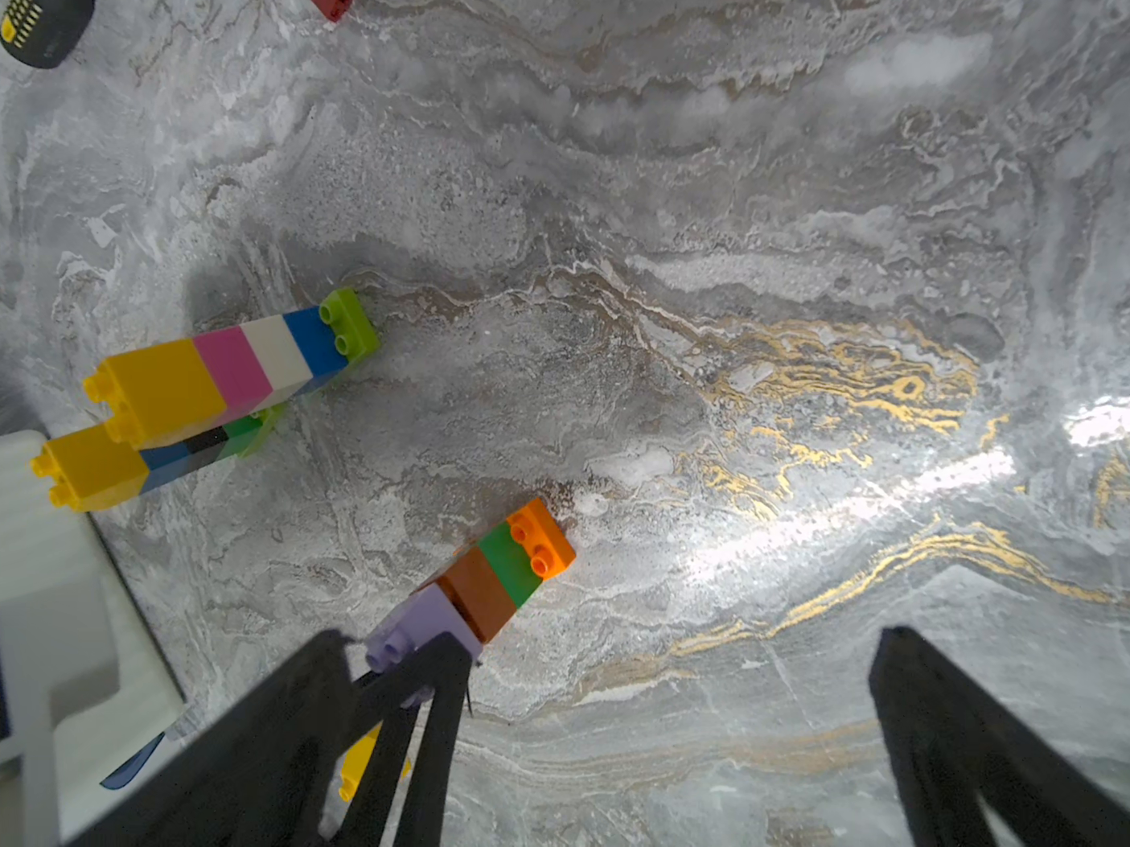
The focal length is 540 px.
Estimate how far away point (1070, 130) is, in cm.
13.3
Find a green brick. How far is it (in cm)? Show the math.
Pixel: (502, 550)
Edge pixels: (491, 531), (530, 595)
Apparent span = sqrt((530 - 491)**2 + (595 - 531)**2) = 75 px
True span ~ 3.1 cm
Depth = focal length * true span / apparent span = 540 * 3.1 / 75 = 22.3 cm
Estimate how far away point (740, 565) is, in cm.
20.8
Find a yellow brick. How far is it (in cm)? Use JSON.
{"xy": [158, 389], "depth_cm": 20.8}
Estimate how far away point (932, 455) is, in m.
0.166
